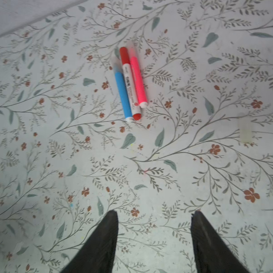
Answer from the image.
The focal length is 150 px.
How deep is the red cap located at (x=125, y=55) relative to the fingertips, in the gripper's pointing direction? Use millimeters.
271 mm
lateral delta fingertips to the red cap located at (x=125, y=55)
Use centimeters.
left: 5.5 cm
